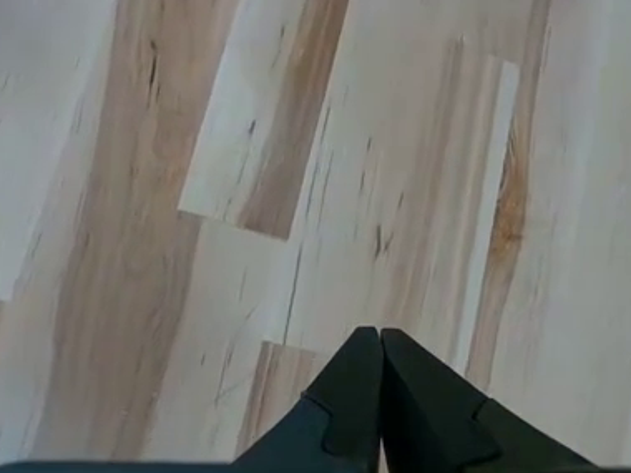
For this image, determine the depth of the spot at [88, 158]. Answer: 20.1 cm.
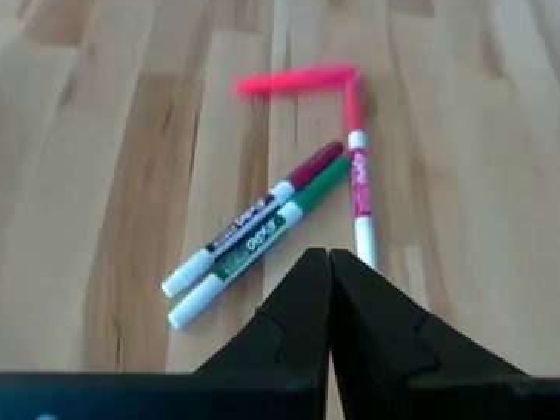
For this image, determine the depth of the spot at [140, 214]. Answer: 27.3 cm.
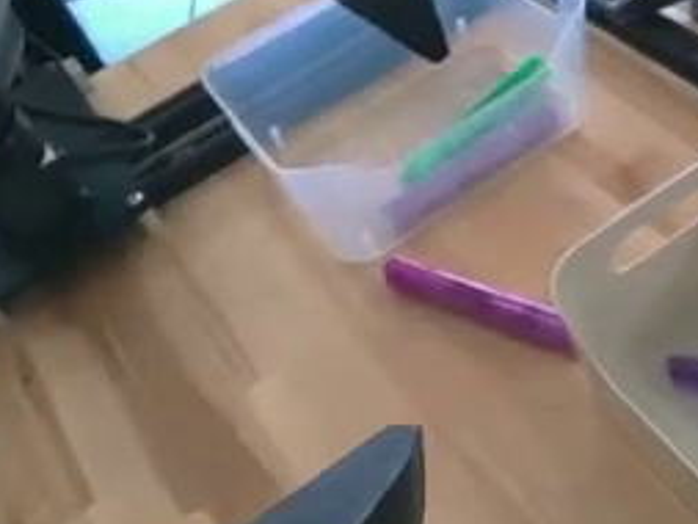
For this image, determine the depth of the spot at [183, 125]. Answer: 63.1 cm.
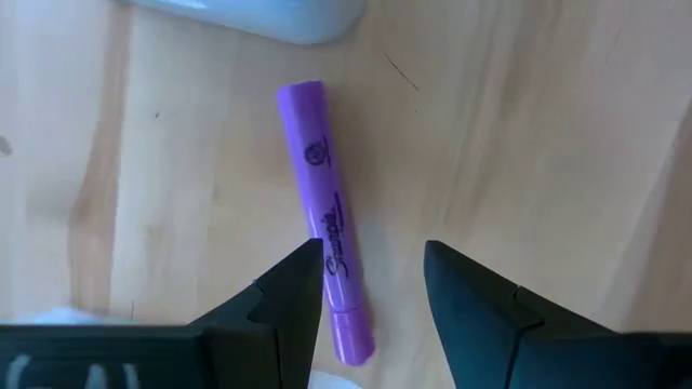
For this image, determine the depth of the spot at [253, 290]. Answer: 7.0 cm.
